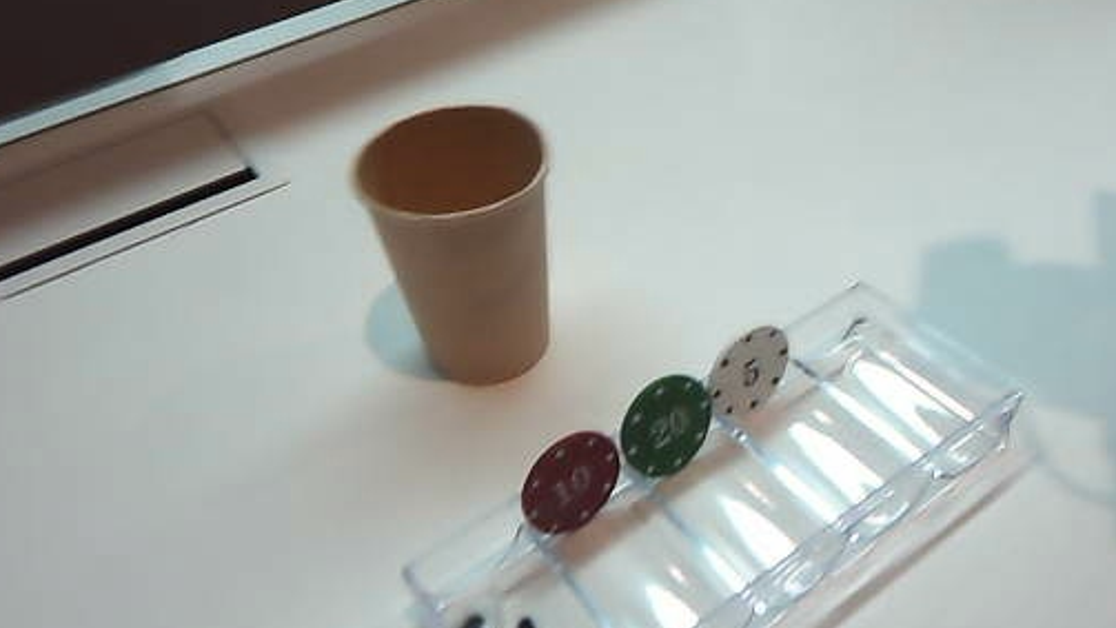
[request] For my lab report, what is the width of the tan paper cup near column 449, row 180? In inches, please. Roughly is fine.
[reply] 2 inches
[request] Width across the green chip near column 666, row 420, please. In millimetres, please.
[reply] 37 millimetres
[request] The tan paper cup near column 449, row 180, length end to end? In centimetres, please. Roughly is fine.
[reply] 11 centimetres
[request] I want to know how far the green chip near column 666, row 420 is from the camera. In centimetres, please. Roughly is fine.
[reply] 35 centimetres
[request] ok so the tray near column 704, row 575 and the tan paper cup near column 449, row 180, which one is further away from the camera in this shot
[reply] the tan paper cup
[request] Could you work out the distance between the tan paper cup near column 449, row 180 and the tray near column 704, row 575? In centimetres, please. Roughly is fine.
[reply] 18 centimetres
